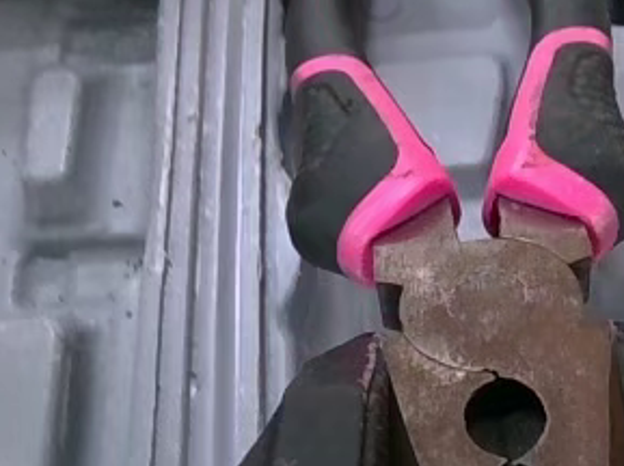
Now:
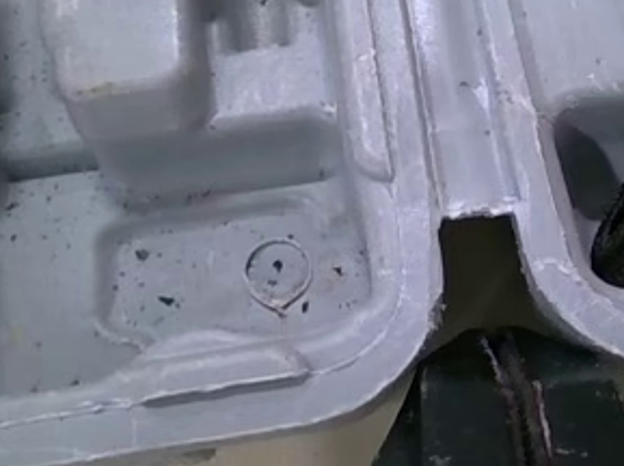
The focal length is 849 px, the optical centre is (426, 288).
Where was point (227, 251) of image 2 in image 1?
out of view
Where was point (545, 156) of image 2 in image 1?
out of view
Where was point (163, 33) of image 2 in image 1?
out of view
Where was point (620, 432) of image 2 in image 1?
on the gripper
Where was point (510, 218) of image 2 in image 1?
out of view
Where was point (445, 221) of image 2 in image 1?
out of view
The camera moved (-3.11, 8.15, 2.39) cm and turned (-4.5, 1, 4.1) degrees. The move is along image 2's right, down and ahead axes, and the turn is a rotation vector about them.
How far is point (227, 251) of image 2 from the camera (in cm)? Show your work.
Match in image 1: out of view, so can't triangulate
Depth ≈ 10.0 cm
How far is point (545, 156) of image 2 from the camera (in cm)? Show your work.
Match in image 1: out of view, so can't triangulate
Depth ≈ 8.9 cm
